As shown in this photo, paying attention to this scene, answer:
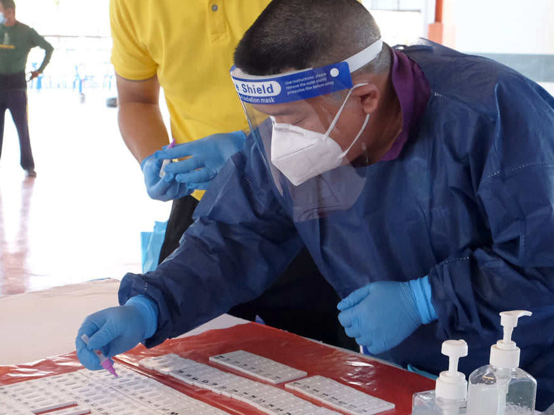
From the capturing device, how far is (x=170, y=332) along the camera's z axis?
63.7 inches

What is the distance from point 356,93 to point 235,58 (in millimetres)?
219

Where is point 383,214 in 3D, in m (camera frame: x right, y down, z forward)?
(0.19, 0.01, 1.50)

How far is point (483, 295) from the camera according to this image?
1318 millimetres

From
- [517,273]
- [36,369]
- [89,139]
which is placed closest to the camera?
[517,273]

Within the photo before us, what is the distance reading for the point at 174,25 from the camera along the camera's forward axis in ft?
7.21

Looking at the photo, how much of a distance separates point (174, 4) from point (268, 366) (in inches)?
42.2

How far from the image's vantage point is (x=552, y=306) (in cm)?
131

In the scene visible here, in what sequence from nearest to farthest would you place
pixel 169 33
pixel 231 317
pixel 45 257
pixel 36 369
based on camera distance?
pixel 36 369, pixel 231 317, pixel 169 33, pixel 45 257

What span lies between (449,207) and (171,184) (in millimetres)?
844

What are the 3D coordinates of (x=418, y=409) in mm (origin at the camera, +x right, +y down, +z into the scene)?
(182, 258, 1099)

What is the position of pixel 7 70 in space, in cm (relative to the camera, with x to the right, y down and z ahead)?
(-222, -114, 723)

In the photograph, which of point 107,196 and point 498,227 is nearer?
point 498,227

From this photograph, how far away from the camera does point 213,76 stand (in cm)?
218

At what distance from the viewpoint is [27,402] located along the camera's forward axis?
136 centimetres

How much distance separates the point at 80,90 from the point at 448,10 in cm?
759

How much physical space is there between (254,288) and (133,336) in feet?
1.01

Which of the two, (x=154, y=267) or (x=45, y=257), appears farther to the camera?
(x=45, y=257)

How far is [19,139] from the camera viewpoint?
23.6 ft

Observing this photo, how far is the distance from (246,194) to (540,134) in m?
0.61

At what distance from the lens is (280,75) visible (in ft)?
4.27

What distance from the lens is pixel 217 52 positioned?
84.8 inches

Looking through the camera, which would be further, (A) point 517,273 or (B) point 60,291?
(B) point 60,291
